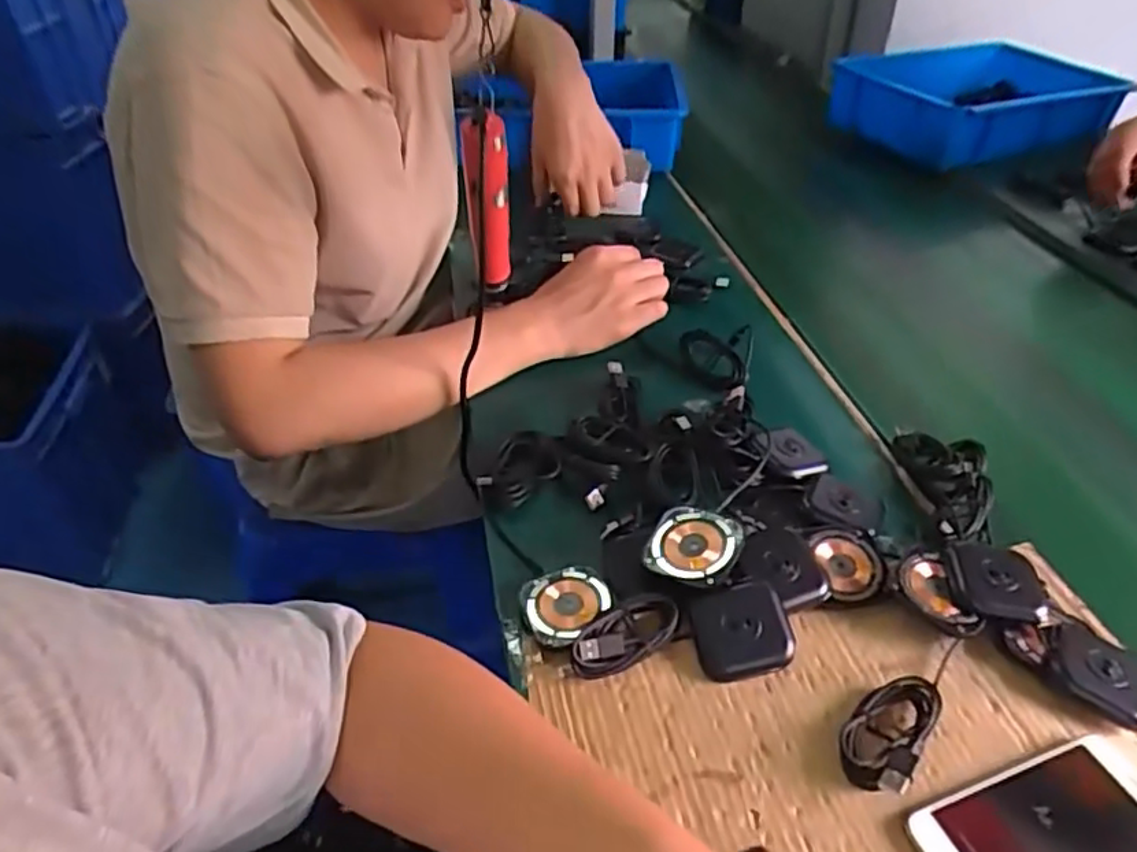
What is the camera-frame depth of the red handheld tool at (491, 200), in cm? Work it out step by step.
Edges: (485, 111), (500, 289)
Actual span across the view: about 15.3 cm
Apparent span = sqrt((500 - 485)^2 + (289 - 111)^2) = 179 px
Focal length: about 770 px
Depth = focal length * actual span / apparent span = 770 * 15.3 / 179 = 65.8 cm
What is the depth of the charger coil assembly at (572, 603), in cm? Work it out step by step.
Edges: (531, 633), (596, 574)
Actual span across the view: about 5.8 cm
Apparent span = sqrt((596 - 531)^2 + (633 - 574)^2) = 88 px
Depth = focal length * actual span / apparent span = 770 * 5.8 / 88 = 50.8 cm
